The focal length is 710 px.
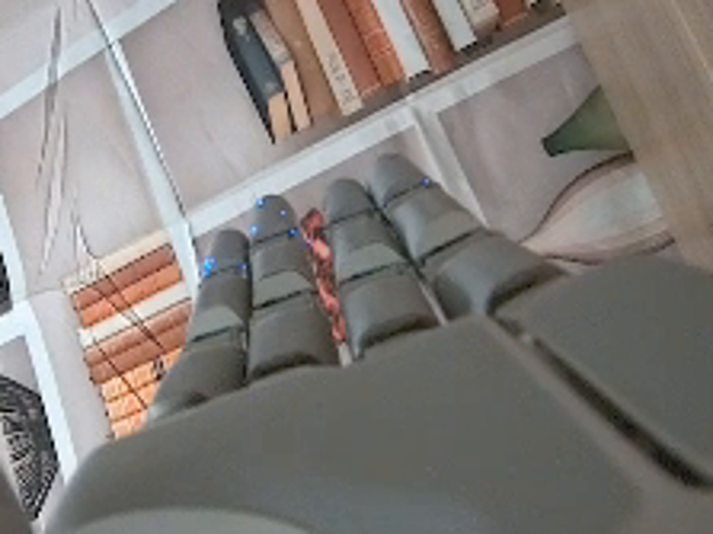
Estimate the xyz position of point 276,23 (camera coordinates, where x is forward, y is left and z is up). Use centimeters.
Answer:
(53.4, 6.3, 17.1)

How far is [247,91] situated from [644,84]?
0.259 m

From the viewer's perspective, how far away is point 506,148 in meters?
0.514

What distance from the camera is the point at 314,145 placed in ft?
1.733

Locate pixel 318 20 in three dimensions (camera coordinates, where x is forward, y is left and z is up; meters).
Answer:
(0.529, 0.031, 0.169)

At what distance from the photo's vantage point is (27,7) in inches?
22.49

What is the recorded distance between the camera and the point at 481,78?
51.6 centimetres

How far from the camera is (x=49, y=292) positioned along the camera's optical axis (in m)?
0.559

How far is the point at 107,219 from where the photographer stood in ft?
1.812

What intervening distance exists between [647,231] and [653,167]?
45 millimetres

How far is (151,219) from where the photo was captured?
1.791 ft

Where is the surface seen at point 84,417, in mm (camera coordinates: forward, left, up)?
(550, 220, -113)

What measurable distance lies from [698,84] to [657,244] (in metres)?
0.164

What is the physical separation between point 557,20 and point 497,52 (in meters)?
0.042

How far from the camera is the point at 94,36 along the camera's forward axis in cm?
55.9

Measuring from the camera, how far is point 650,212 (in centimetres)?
50.9
